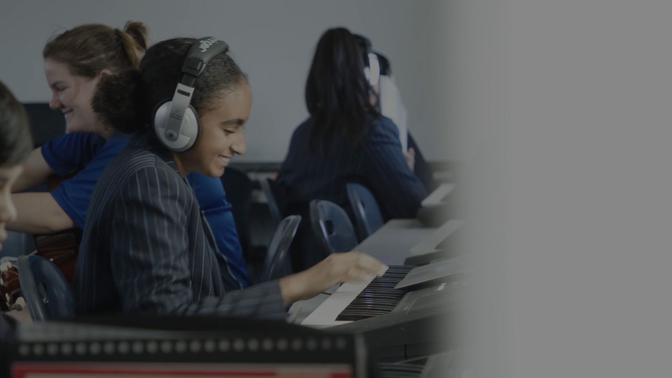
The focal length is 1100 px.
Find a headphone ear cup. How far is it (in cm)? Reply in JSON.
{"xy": [184, 132], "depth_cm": 180.8}
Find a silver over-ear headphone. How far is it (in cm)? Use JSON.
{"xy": [179, 107], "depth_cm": 180.0}
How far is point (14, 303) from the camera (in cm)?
220.4
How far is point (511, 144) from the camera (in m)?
1.192
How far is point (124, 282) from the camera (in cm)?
170.6
